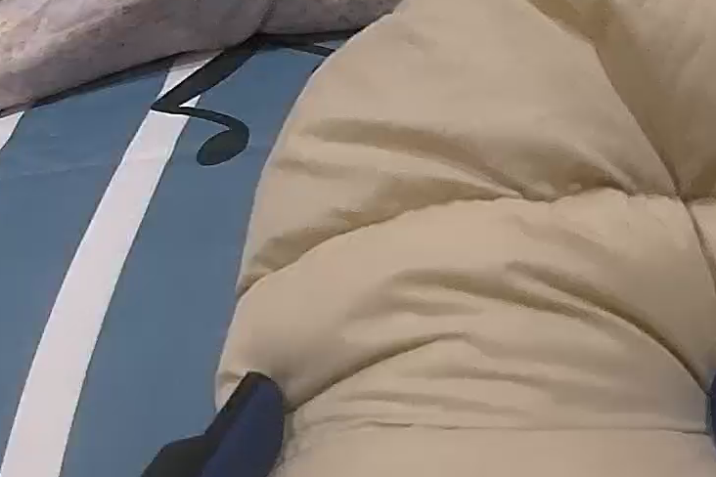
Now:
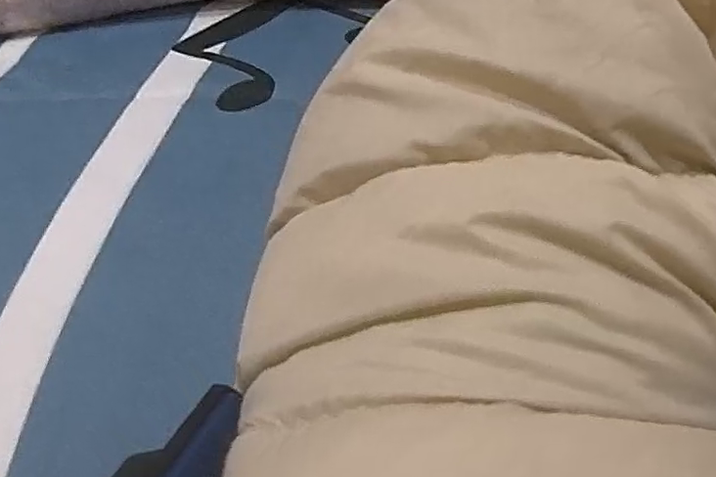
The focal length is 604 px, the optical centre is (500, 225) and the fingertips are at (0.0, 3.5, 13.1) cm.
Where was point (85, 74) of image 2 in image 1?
[73, 144]
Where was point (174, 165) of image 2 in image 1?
[164, 224]
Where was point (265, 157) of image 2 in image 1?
[242, 210]
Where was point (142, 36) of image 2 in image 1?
[122, 98]
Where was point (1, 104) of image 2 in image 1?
out of view
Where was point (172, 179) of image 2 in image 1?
[164, 238]
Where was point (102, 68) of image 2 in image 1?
[88, 136]
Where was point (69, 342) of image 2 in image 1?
[89, 402]
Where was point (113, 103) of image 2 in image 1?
[102, 169]
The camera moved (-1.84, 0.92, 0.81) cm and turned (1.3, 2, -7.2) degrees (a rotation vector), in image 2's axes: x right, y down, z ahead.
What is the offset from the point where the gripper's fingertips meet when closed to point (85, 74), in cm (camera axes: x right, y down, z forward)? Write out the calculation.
Match in image 1: (73, 144)
Lens distortion: too large to triangulate
Estimated depth ~ 23.1 cm
Right of the camera ~ -19.7 cm
Down from the camera ~ -7.2 cm
Offset = (right, down, depth) - fingertips = (-19.7, -7.2, 23.1) - (0.0, 3.5, 13.1) = (-19.7, -10.7, 10.0) cm
Between the fingers? no
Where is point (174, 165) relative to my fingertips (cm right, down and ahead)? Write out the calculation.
Match in image 1: (164, 224)
Lens distortion: too large to triangulate
Estimated depth ~ 19.6 cm
Right of the camera ~ -11.8 cm
Down from the camera ~ -2.2 cm
Offset = (right, down, depth) - fingertips = (-11.8, -2.2, 19.6) - (0.0, 3.5, 13.1) = (-11.8, -5.7, 6.5) cm
Between the fingers? no
